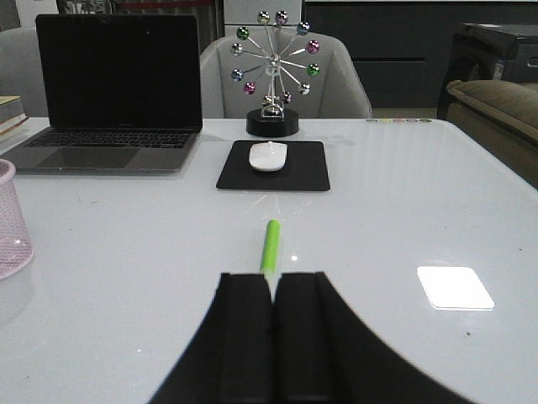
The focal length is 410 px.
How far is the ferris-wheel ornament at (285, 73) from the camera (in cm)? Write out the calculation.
Physical size ≈ 16.3 cm
Edge pixels: (231, 73), (318, 73)
Apparent size = 318 − 231 = 87 px
Depth = focal length × physical size ÷ apparent size = 410 × 16.3 ÷ 87 = 76.8 cm
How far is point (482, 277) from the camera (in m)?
0.409
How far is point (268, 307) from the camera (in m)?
0.102
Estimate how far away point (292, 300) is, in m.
0.105
